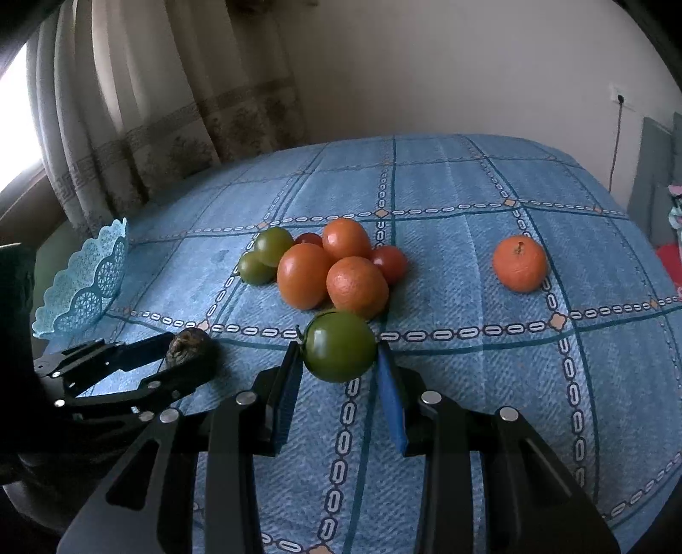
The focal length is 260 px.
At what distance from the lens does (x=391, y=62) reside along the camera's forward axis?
741mm

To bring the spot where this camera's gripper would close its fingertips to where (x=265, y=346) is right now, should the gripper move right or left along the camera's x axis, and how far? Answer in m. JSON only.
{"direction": "left", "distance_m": 0.049}

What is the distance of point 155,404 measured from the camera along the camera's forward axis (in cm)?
9.8

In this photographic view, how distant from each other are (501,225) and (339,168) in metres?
0.232

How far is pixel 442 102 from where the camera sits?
807 mm

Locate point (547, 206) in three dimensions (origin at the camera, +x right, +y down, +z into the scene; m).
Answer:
(0.205, -0.075, 0.190)

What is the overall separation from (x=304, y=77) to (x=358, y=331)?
3.813 ft

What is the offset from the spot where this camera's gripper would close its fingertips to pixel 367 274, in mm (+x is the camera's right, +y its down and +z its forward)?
(15, -41, 17)

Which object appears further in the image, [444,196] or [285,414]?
[444,196]

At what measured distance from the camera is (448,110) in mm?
824

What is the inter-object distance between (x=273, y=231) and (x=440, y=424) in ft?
0.530

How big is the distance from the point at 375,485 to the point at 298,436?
0.048 m

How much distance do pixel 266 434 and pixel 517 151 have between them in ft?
1.415

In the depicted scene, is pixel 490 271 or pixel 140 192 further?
pixel 140 192

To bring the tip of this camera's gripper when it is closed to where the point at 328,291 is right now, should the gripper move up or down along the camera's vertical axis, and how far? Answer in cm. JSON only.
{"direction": "up", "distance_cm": 3.0}

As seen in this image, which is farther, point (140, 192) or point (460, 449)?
point (140, 192)

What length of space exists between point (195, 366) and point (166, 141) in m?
0.643

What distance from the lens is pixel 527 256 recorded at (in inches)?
5.14

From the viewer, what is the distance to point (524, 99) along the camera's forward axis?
66.0 cm

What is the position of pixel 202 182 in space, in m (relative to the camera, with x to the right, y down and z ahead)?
(-0.272, -0.199, 0.447)

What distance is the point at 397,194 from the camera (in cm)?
25.5

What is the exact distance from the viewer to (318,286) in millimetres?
164

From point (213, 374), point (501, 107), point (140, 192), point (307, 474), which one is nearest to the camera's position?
point (307, 474)

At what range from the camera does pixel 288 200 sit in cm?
29.4

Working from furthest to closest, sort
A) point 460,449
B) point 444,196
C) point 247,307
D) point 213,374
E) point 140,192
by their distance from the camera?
point 140,192, point 444,196, point 247,307, point 213,374, point 460,449

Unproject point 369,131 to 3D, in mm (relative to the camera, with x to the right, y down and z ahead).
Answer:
(131, -642, 984)

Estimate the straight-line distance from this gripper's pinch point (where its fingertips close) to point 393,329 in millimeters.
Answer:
42
